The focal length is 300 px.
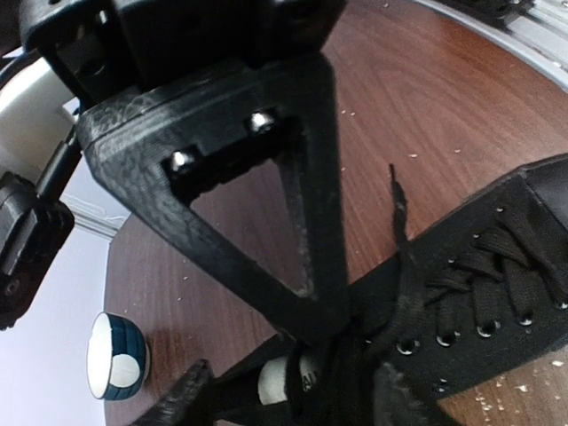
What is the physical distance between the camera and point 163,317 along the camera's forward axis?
332mm

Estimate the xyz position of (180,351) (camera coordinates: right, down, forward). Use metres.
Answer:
(-0.120, 0.139, 0.288)

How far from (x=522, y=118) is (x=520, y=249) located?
0.371 feet

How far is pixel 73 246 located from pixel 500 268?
73.3 centimetres

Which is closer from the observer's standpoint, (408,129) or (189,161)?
(189,161)

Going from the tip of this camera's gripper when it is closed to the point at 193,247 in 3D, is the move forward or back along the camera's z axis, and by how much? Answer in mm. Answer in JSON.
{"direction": "back", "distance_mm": 25}

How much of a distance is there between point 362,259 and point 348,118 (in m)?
0.128

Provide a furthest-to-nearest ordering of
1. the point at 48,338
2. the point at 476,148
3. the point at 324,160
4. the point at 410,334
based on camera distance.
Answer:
the point at 48,338, the point at 476,148, the point at 410,334, the point at 324,160

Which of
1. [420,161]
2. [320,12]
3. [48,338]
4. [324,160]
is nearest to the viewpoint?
[320,12]

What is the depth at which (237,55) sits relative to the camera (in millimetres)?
64

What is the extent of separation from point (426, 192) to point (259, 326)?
16.1cm

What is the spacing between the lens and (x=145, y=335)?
348 millimetres

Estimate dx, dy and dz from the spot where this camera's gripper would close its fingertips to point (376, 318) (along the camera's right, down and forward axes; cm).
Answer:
(3.4, -1.4, 2.2)

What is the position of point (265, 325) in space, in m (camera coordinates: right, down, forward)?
(-0.020, 0.081, 0.226)

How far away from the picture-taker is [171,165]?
0.206ft

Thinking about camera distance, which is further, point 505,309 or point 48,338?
point 48,338

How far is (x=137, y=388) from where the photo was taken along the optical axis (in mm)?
283

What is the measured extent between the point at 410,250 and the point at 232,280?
0.319ft

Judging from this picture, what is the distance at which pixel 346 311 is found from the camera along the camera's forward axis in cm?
8.5

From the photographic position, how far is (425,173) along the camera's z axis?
184 millimetres

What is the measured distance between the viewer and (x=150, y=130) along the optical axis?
0.193 ft

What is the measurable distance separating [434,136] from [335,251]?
0.506 feet

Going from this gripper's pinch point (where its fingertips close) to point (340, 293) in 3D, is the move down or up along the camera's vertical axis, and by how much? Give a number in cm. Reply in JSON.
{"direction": "up", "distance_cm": 3.2}

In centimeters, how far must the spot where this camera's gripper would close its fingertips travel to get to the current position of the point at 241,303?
16.6

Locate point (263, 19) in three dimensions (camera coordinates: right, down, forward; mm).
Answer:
(-6, -43, 53)

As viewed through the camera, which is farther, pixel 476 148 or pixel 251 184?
pixel 251 184

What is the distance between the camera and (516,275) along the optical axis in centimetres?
9.0
